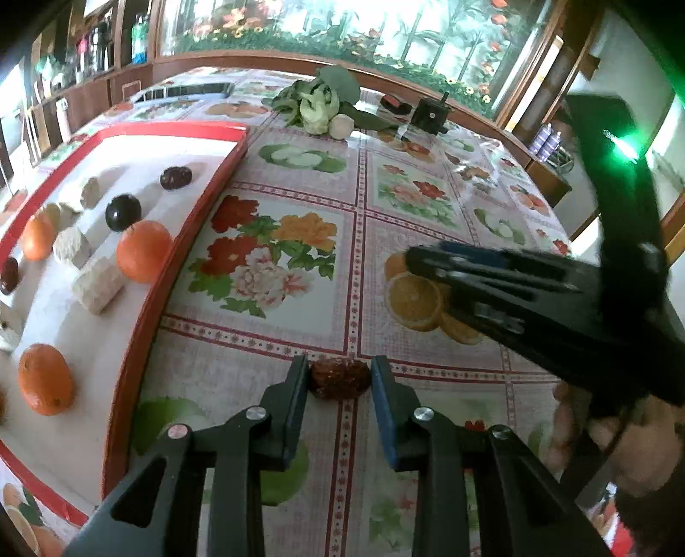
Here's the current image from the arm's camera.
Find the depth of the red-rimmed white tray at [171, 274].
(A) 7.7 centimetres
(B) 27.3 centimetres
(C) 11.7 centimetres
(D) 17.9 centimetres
(C)
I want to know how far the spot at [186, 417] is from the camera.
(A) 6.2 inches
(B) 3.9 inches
(B)
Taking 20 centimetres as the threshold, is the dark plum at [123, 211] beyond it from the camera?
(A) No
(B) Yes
(A)
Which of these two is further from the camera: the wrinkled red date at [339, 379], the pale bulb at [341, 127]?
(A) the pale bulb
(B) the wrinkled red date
(A)
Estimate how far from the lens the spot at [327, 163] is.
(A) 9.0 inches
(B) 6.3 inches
(A)
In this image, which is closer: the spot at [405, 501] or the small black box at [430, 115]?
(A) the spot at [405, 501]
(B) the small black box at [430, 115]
(A)
